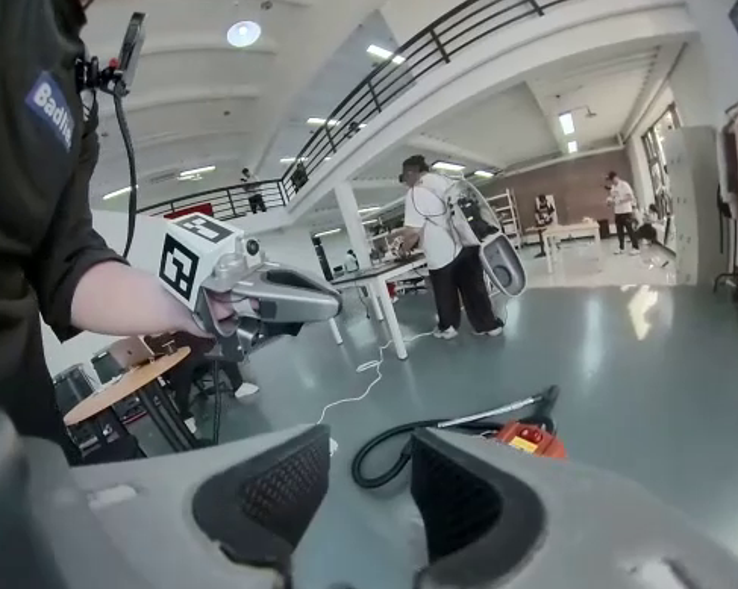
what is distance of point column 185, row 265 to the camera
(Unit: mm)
It's roughly 186mm from the lens.
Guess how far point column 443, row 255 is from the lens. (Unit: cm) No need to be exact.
It's 178cm away.
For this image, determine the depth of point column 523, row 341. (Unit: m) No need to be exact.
It's about 1.43m away.
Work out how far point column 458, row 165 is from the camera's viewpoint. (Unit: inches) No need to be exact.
179in.
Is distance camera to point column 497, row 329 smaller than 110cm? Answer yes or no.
No
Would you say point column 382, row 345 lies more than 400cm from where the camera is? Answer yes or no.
No
